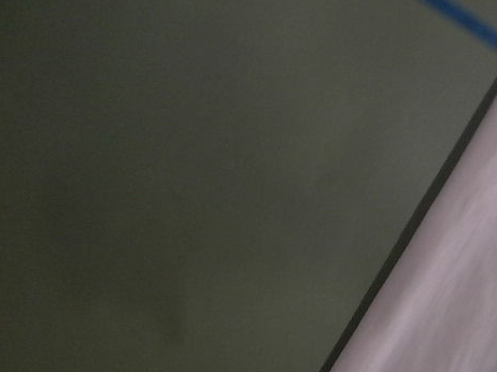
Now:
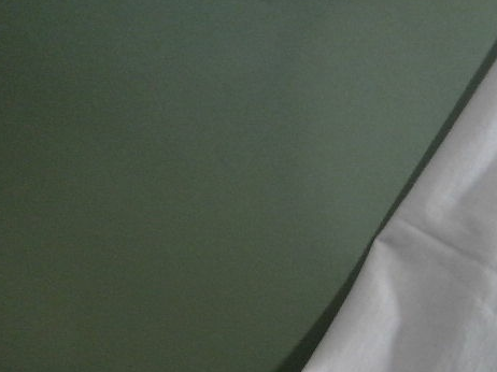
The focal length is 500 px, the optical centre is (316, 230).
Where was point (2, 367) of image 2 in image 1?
out of view
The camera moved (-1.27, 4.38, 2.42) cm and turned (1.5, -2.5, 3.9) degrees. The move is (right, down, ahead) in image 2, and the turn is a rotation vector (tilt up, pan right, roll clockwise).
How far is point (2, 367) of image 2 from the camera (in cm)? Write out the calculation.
In image 1: out of view, so can't triangulate
Estimated depth ≈ 17.8 cm
